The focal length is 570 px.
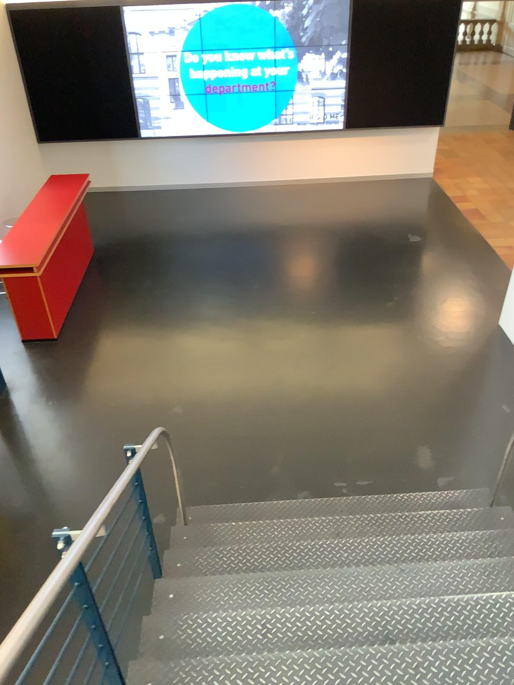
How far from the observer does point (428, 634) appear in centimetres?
238

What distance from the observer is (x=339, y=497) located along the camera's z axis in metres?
3.98

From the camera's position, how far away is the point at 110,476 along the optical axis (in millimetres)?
4305

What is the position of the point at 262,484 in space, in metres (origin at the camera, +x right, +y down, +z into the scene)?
(0.05, 1.11, 4.23)

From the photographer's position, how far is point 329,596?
8.91ft

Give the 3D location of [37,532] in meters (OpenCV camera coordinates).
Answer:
(-1.49, 1.35, 3.91)

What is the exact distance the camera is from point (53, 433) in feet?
15.6

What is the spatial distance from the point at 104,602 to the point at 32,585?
4.67ft

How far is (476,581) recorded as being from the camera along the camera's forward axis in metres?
2.79

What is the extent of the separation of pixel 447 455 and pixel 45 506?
3.03 metres

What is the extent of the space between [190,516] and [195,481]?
47cm

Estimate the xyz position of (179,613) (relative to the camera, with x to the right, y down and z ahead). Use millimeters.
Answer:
(-350, 1271, 2617)

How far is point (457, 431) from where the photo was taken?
464cm

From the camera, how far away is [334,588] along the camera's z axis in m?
2.79

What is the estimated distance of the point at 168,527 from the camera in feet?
11.9

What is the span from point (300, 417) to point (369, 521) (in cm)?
142

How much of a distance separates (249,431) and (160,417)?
2.56ft
